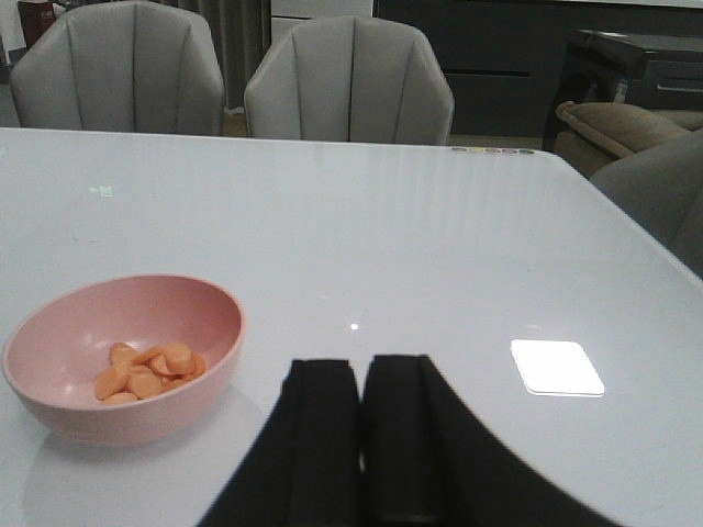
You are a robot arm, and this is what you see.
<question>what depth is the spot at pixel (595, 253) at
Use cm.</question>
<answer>About 58.3 cm from the camera.</answer>
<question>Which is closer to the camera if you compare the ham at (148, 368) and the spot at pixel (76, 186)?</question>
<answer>The ham at (148, 368) is nearer the lens.</answer>
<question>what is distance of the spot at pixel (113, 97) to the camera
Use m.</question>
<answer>Around 1.323 m.</answer>
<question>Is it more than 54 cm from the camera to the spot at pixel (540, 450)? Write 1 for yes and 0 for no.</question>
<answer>0</answer>
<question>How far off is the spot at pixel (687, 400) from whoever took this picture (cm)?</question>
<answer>The camera is 38.3 cm from the spot at pixel (687, 400).</answer>
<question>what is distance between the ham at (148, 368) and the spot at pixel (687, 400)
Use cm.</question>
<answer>Best guess: 37.2 cm.</answer>
